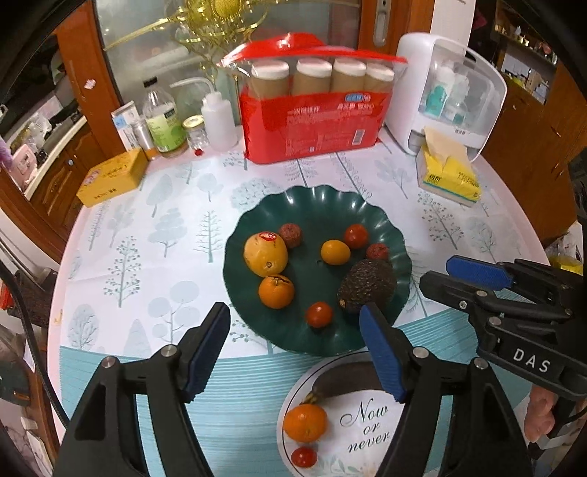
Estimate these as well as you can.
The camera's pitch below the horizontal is 57°.
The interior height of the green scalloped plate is 2 cm.
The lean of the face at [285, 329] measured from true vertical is 62°.
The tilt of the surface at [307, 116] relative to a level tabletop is 83°.
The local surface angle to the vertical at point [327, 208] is 69°.
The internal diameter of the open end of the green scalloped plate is 23 cm.
